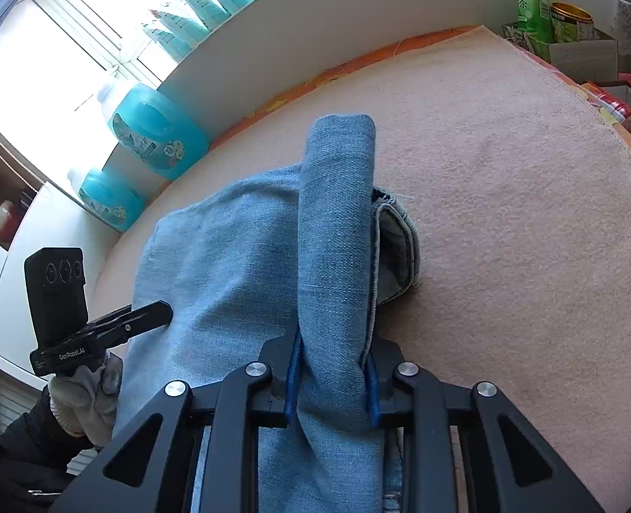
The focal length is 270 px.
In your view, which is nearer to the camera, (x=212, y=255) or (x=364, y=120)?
(x=364, y=120)

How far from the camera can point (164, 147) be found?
0.432 meters

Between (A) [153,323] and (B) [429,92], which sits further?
(B) [429,92]

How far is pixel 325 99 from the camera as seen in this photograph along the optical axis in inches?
11.86

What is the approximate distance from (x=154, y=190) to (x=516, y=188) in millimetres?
775

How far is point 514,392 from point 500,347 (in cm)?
2.2

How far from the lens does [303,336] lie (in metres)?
0.087

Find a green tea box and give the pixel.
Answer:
(533,6)

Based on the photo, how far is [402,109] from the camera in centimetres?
20.7

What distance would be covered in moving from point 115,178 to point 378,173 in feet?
2.424

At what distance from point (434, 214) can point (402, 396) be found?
109 mm

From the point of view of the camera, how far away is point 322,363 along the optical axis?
77mm

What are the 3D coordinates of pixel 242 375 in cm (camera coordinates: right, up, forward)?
(-2.2, -3.6, 7.2)

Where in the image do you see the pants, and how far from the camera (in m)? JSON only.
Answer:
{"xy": [222, 260], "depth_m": 0.143}

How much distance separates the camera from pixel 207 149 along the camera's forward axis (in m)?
0.485

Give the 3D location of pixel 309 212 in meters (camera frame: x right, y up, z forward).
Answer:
(-0.002, 0.015, 0.088)

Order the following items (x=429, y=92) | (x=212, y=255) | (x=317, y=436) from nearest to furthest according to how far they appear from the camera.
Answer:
(x=317, y=436) → (x=212, y=255) → (x=429, y=92)

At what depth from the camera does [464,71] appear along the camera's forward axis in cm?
19.1

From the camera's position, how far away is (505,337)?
91mm
